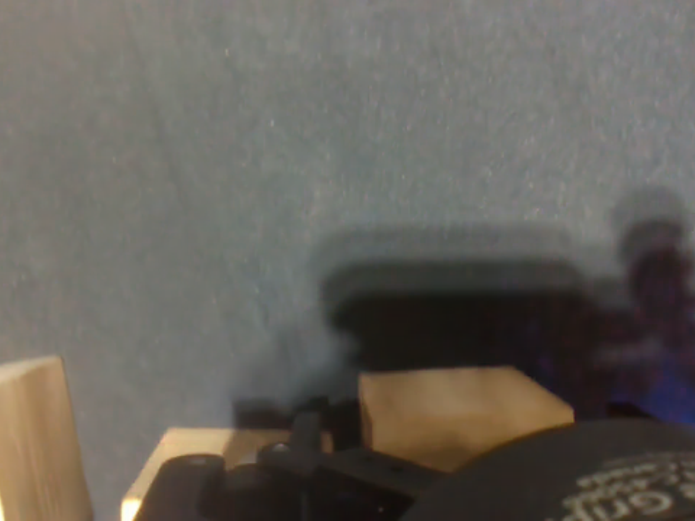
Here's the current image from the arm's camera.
depth of the spot at pixel x=220, y=405
(in m) Roughly is fine. Digits only.
0.24

Depth estimate for the spot at pixel x=303, y=304, please. (in m) Roughly is fine. Digits only.
0.24

Give the depth of the spot at pixel x=249, y=172 relative to the camera. (in m) Roughly is fine. Digits only.
0.24

From this vantage point, how far off is the spot at pixel x=396, y=120, in m? Roughly is fine. Digits only.
0.24

Depth reading at the spot at pixel x=52, y=372, in m? Roughly is fine. Digits only.
0.23

